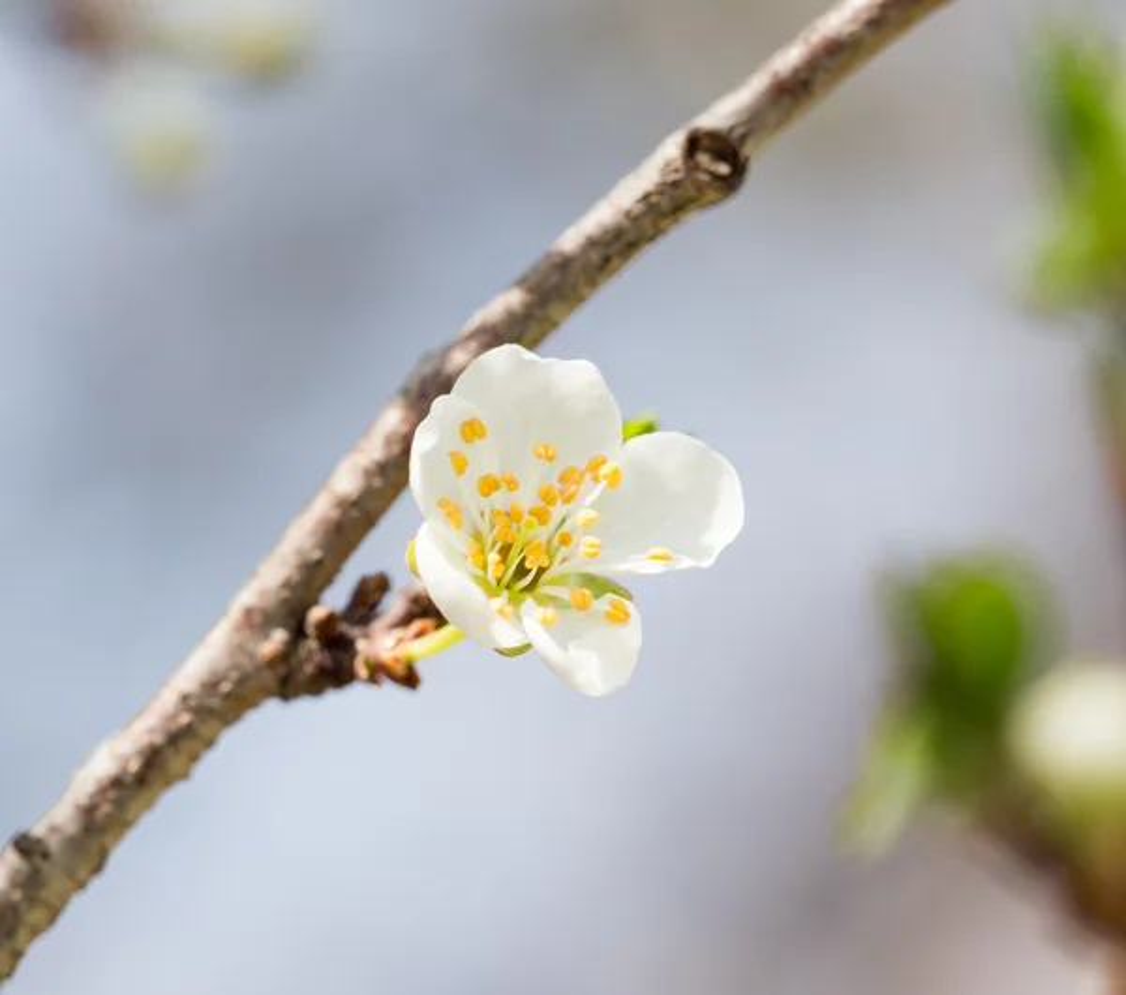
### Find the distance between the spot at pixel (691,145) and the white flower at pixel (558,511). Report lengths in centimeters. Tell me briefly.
~2.4 cm

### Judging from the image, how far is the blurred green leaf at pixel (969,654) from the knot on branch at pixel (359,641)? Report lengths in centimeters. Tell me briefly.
About 5.2 cm, straight-line.

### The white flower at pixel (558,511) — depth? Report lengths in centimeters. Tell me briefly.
About 13.7 cm from the camera.

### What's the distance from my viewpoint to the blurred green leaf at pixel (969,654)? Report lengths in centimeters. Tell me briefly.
That's 16.6 cm.

